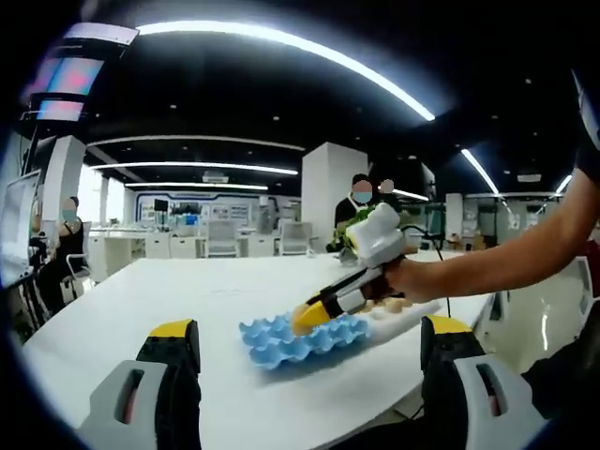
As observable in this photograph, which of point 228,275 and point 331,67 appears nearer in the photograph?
point 228,275

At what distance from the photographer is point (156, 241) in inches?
85.14

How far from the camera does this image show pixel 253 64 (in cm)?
170.7

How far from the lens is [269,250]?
2.904m

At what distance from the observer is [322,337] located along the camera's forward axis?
1.053 ft

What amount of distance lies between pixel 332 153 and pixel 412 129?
64.08 inches

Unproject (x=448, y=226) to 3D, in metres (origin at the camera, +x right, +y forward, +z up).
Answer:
(5.783, 6.639, 0.094)

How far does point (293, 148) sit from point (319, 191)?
1264 mm

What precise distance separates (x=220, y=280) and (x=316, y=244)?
2922 mm

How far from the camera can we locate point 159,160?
396.3 centimetres

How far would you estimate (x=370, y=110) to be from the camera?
2.649 m

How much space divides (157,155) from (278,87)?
363.6cm

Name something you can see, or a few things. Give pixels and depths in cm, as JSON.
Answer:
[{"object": "large white table", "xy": [169, 300], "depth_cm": 46.4}]

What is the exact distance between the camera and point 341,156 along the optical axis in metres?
3.662

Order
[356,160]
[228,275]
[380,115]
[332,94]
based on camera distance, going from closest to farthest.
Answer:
[228,275], [332,94], [380,115], [356,160]

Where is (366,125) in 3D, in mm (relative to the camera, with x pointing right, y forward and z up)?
(1063, 3121, 1859)

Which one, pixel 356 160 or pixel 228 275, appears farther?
pixel 356 160

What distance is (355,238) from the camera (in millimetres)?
270
